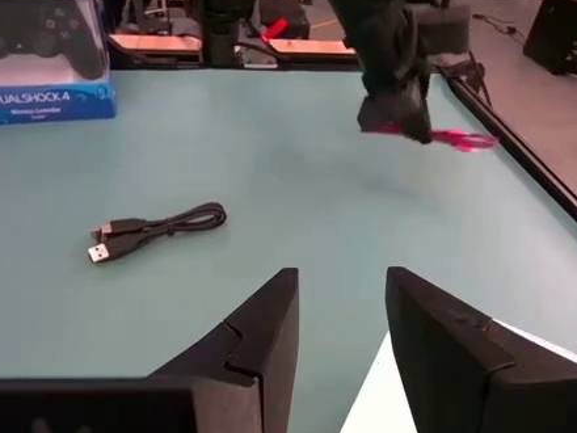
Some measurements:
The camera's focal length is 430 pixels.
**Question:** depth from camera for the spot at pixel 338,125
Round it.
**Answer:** 57 cm

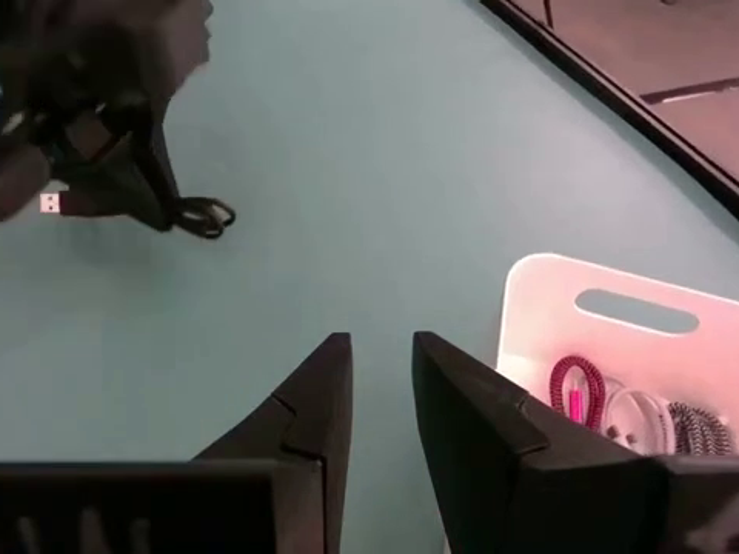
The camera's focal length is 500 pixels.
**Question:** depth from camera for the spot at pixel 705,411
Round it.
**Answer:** 27 cm

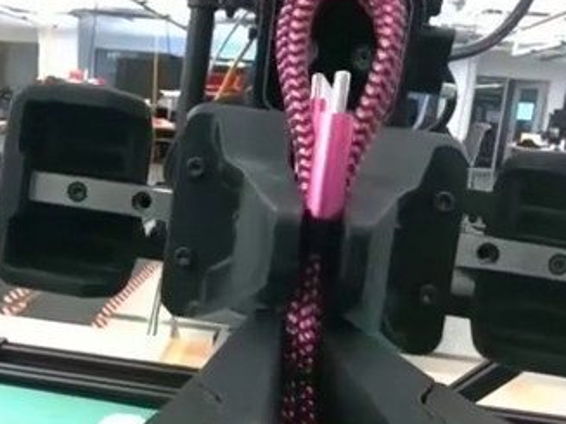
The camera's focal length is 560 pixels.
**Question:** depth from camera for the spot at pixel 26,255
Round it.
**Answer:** 16 cm

